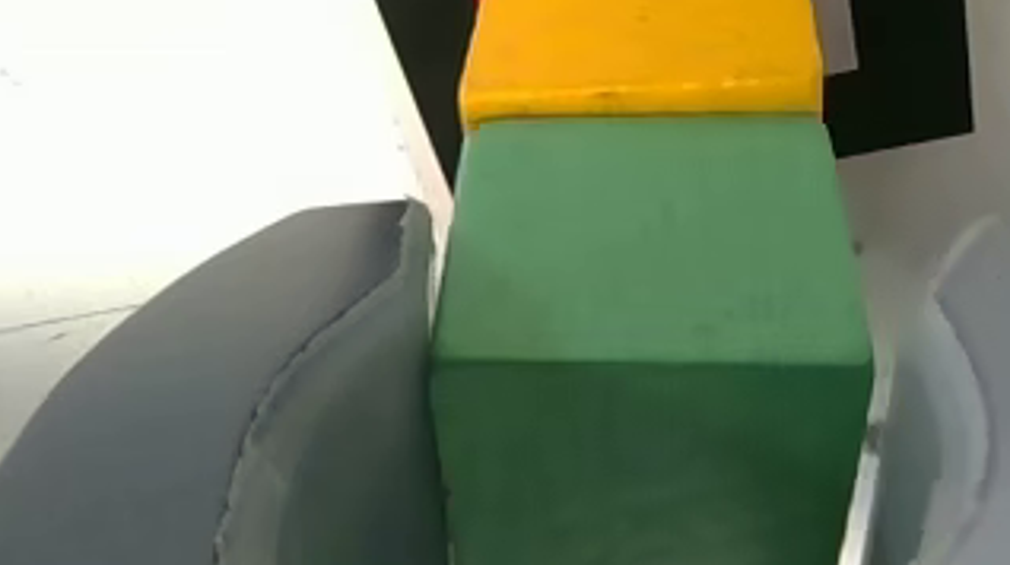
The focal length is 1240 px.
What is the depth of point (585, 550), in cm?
11.6
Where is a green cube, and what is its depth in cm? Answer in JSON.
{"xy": [652, 366], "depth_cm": 10.4}
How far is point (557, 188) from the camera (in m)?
0.122
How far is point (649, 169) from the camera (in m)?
0.123
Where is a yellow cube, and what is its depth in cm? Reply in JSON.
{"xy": [630, 23], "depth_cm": 14.1}
